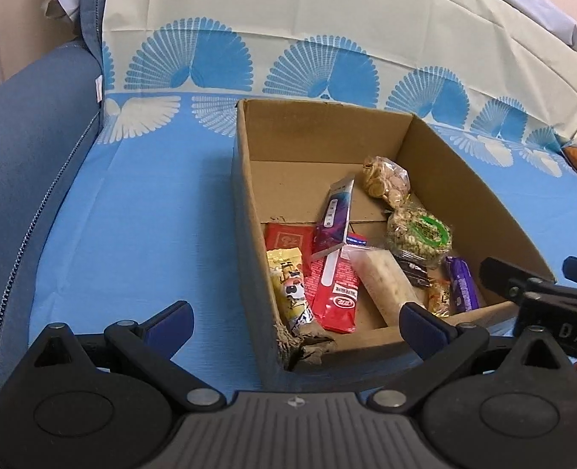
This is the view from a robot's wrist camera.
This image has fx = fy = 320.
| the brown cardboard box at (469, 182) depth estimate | 0.357 meters |
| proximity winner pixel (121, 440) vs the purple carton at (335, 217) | pixel (121, 440) |
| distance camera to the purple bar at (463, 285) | 0.317 meters |
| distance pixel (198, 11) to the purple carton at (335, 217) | 0.510 meters |
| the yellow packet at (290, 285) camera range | 0.272 meters |
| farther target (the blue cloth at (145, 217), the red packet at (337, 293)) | the blue cloth |
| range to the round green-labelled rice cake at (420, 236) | 0.336 meters |
